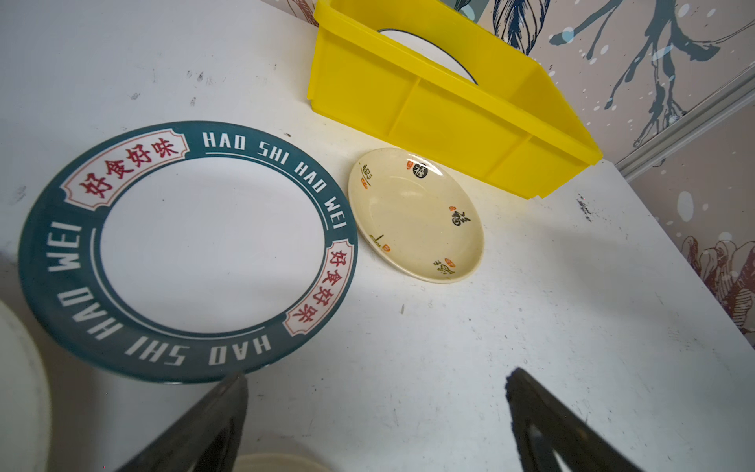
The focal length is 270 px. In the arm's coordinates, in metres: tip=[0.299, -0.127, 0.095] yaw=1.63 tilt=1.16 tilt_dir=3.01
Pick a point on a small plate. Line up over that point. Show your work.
Small plate: pixel (415, 213)
Where the gripper would land: (315, 410)
Gap right in the image ≈ 0.085 m
Gap up in the image ≈ 0.166 m
Image right, in the arm's axes = (cos(yaw), sin(yaw)) = (cos(1.63), sin(1.63)) = (-0.059, 0.998)
Image up, in the arm's axes = (-sin(yaw), cos(yaw)) = (-0.998, -0.059)
Move = gap right * image right + gap up * image up = 0.085 * (-0.059, 0.998) + 0.166 * (-0.998, -0.059) = (-0.171, 0.075) m
Goal = tip + move = (0.299, -0.127) + (-0.171, 0.075) = (0.128, -0.052) m
Length of the move = sqrt((-0.171)^2 + 0.075^2) = 0.187 m
Lined up before moving (within 0.02 m)? 0.187 >= 0.02, so no
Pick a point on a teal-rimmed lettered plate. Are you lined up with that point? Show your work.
Teal-rimmed lettered plate: pixel (187, 251)
Where the gripper would land: (315, 410)
Gap right in the image ≈ -0.094 m
Gap up in the image ≈ 0.078 m
Image right, in the arm's axes = (cos(yaw), sin(yaw)) = (cos(1.63), sin(1.63)) = (-0.059, 0.998)
Image up, in the arm's axes = (-sin(yaw), cos(yaw)) = (-0.998, -0.059)
Move = gap right * image right + gap up * image up = -0.094 * (-0.059, 0.998) + 0.078 * (-0.998, -0.059) = (-0.072, -0.098) m
Goal = tip + move = (0.299, -0.127) + (-0.072, -0.098) = (0.227, -0.225) m
Length of the move = sqrt((-0.072)^2 + (-0.098)^2) = 0.122 m
Lined up (within 0.02 m)? 0.122 >= 0.02, so no
